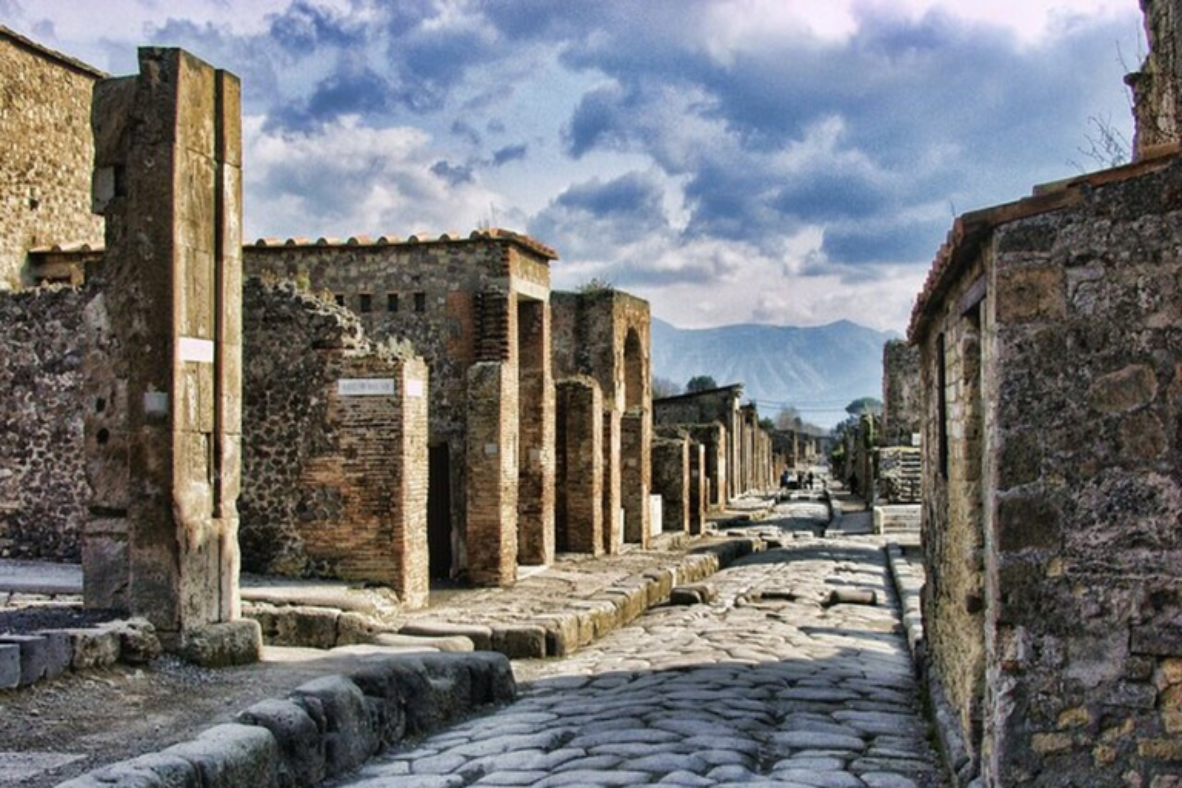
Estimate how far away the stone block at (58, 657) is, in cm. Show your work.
Edge pixels: (51, 629), (59, 676)
True size ≈ 29.4 cm
Apparent size = √((59 − 51)² + (676 − 629)²) = 48 px
Focal length ≈ 1240 px
Distance = focal length × true size ÷ apparent size = 1240 × 29.4 ÷ 48 = 759.5 cm
